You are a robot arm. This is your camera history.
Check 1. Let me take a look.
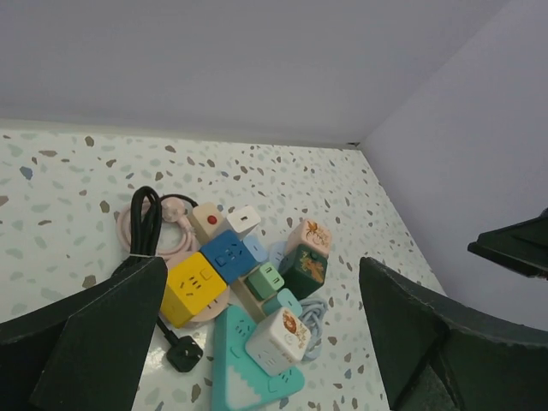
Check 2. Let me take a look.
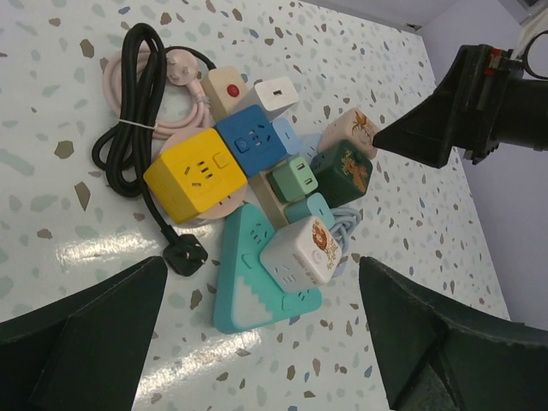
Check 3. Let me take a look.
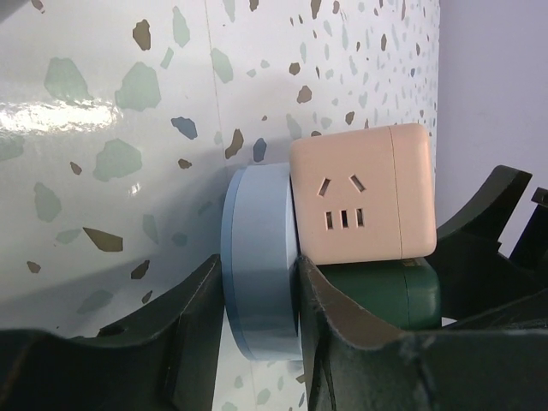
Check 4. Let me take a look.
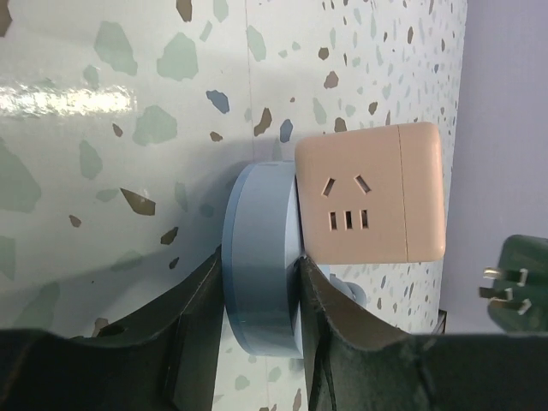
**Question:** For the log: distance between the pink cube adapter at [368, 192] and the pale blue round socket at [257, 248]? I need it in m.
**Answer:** ~0.050 m

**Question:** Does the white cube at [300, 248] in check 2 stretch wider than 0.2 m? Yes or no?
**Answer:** no

